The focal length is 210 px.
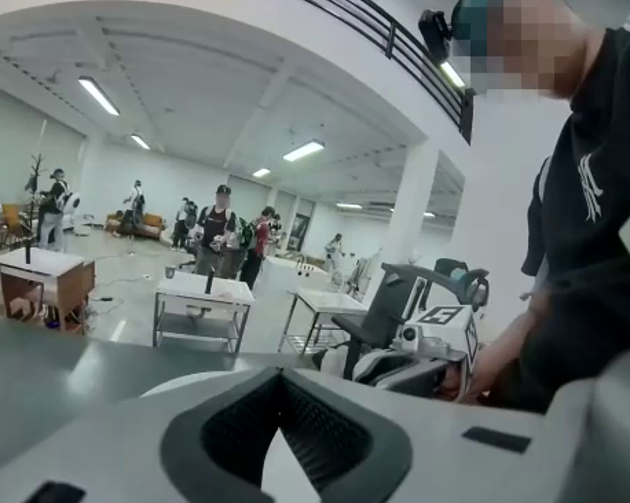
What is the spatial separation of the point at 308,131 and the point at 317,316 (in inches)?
106.91

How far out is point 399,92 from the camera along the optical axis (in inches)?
65.39

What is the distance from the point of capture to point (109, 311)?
1536 millimetres

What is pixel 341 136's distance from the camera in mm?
2968

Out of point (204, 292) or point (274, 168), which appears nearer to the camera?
point (204, 292)

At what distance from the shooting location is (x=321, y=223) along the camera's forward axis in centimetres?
526.9

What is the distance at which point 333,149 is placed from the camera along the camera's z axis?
347.7 centimetres

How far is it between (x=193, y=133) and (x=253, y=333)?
4.162 m

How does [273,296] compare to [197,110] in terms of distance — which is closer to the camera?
[197,110]

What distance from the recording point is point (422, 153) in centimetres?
203.5

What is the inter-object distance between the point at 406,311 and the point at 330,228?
4189mm

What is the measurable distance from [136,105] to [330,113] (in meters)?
3.268

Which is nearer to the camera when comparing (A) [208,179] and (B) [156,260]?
(B) [156,260]

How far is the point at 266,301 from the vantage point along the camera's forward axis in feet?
11.602

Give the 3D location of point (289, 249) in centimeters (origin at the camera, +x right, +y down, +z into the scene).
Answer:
(-61.2, -5.5, 501.3)

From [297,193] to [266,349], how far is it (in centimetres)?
372.8

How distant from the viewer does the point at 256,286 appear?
4.206 meters

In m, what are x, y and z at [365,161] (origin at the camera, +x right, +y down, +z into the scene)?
(0.869, -1.520, 3.433)

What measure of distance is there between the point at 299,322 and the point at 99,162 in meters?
6.232

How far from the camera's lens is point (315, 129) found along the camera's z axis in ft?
9.543

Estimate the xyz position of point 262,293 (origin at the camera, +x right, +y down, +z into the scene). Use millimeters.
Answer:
(-1028, 822, 3902)

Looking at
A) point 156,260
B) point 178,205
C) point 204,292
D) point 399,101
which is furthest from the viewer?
point 178,205

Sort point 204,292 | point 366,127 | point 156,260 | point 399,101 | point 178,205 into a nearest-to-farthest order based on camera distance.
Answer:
point 204,292, point 399,101, point 366,127, point 156,260, point 178,205
